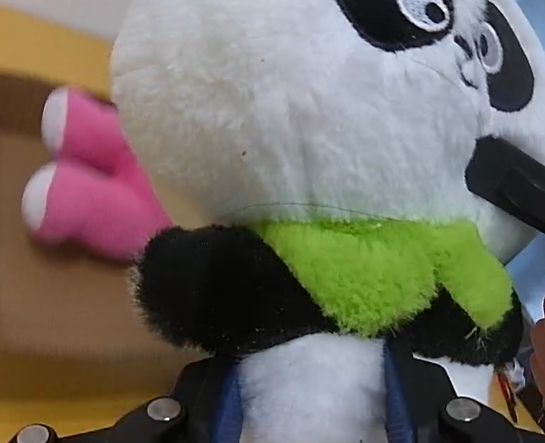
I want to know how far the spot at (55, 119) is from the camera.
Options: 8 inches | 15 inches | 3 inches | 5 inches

15 inches

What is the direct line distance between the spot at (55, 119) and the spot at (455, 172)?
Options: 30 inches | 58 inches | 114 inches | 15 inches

15 inches

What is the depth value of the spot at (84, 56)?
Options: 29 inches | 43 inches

29 inches

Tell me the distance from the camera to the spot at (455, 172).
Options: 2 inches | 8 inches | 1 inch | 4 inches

4 inches

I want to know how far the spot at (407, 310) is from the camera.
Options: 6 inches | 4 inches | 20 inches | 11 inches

4 inches

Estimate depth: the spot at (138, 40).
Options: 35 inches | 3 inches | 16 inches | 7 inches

3 inches

